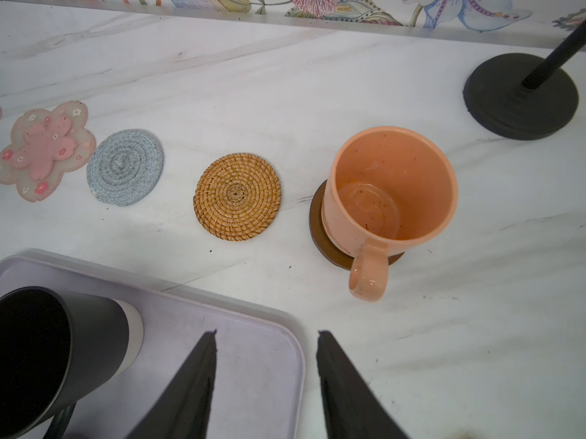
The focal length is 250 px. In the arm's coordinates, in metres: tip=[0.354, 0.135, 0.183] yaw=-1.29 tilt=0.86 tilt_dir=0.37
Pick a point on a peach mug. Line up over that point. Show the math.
Peach mug: at (390, 189)
Spot straight below the gripper: (283, 330)
Error right in the image ≈ 0.114 m
Error up in the image ≈ 0.127 m
Image right, in the arm's axes = (cos(yaw), sin(yaw)) = (cos(-1.29), sin(-1.29)) = (0.277, -0.961)
Image up, in the arm's axes = (-sin(yaw), cos(yaw)) = (0.961, 0.277)
Move = error right * image right + error up * image up = 0.114 * (0.277, -0.961) + 0.127 * (0.961, 0.277) = (0.154, -0.074) m
Target = tip + move = (0.354, 0.135) + (0.154, -0.074) = (0.508, 0.061) m
Distance to move = sqrt(0.154^2 + (-0.074)^2) = 0.171 m
Lined up already (within 0.02 m)? 0.171 >= 0.02, so no
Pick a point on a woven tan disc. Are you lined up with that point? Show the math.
Woven tan disc: at (237, 197)
Spot straight below the gripper: (283, 330)
Error right in the image ≈ -0.053 m
Error up in the image ≈ 0.137 m
Image right, in the arm's axes = (cos(yaw), sin(yaw)) = (cos(-1.29), sin(-1.29)) = (0.277, -0.961)
Image up, in the arm's axes = (-sin(yaw), cos(yaw)) = (0.961, 0.277)
Move = error right * image right + error up * image up = -0.053 * (0.277, -0.961) + 0.137 * (0.961, 0.277) = (0.117, 0.089) m
Target = tip + move = (0.354, 0.135) + (0.117, 0.089) = (0.471, 0.224) m
Distance to move = sqrt(0.117^2 + 0.089^2) = 0.147 m
Lined up (within 0.02 m)? 0.147 >= 0.02, so no
